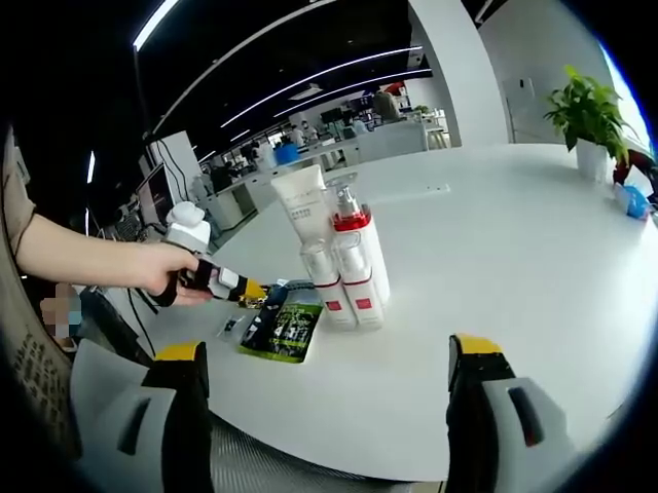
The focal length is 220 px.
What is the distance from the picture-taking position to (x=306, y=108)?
4.61 meters

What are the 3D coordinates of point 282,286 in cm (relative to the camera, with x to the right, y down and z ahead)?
(-8.0, 7.2, 37.6)

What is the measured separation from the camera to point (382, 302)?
0.859 feet

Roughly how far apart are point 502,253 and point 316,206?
0.28m

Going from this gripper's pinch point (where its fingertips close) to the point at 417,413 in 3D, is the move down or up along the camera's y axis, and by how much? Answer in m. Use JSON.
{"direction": "down", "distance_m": 0.092}

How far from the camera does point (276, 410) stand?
0.18 meters

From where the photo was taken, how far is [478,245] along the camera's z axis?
0.28 metres

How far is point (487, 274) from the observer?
9.12 inches

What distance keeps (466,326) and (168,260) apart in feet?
1.14

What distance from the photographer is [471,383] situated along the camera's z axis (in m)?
0.05

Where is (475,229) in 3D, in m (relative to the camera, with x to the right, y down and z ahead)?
(0.263, -0.029, 0.319)

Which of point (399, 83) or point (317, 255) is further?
point (399, 83)

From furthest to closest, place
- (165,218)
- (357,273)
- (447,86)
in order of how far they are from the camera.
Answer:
(447,86) > (165,218) > (357,273)

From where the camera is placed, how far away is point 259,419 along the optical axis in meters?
0.17

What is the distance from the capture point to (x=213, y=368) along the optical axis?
0.25 m

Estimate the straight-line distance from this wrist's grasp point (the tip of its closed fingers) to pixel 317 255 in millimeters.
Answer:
91

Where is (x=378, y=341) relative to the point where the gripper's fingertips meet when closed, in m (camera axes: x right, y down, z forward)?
(0.047, 0.052, 0.095)

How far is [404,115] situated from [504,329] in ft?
13.09

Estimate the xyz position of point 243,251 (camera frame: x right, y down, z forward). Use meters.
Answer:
(-0.243, 0.015, 0.595)

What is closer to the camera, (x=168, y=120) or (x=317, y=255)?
(x=317, y=255)

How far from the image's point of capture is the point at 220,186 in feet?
10.75

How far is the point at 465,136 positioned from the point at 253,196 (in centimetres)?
298.6

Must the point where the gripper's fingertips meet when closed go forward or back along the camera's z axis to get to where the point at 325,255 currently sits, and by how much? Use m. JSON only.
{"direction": "forward", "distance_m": 0.076}

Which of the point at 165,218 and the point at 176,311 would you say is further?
the point at 165,218

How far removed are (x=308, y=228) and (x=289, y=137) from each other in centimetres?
536.3

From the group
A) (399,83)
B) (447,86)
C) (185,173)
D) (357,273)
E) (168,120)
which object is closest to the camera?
(357,273)

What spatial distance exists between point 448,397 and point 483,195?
448 mm
